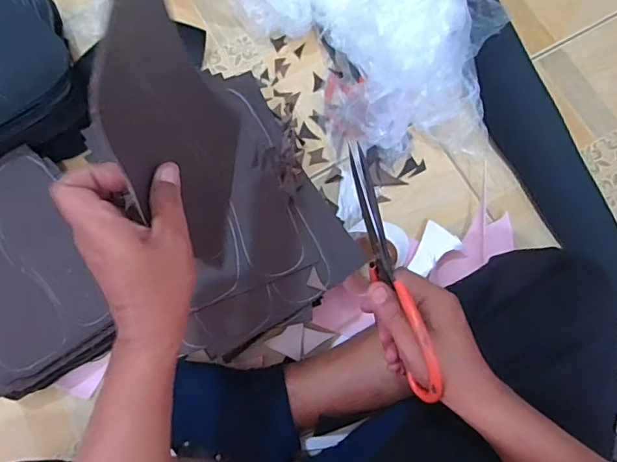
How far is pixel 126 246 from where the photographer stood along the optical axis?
0.318m

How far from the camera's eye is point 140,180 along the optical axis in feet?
1.096

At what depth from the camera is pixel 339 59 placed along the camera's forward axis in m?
0.703

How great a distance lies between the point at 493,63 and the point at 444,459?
1.705 ft

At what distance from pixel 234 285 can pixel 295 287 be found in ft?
0.220

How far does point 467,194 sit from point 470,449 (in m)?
0.339

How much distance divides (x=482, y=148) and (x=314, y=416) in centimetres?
42.3

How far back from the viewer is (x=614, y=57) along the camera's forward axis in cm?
74.9

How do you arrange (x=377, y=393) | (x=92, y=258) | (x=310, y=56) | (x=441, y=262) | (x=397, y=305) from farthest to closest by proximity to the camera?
(x=310, y=56), (x=441, y=262), (x=377, y=393), (x=397, y=305), (x=92, y=258)

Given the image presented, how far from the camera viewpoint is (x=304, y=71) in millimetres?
714

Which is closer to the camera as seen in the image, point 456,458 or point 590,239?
point 456,458

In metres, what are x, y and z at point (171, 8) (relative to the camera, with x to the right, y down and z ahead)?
(-0.204, -0.333, 0.728)

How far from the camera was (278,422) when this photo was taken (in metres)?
0.551

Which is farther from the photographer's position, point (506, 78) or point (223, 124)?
point (506, 78)

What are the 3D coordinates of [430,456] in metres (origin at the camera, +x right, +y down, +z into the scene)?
(0.116, 0.214, 0.462)

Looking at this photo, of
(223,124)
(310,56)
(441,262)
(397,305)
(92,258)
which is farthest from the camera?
(310,56)

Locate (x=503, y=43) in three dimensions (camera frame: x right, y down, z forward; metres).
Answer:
(0.275, -0.266, 0.689)

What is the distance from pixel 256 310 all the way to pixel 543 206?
0.421 m

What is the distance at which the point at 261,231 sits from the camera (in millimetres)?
555

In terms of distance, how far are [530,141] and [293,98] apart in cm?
33.7

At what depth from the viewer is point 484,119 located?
680 mm

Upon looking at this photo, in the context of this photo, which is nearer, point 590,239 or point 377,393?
point 377,393

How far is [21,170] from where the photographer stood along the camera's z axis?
61.8 centimetres
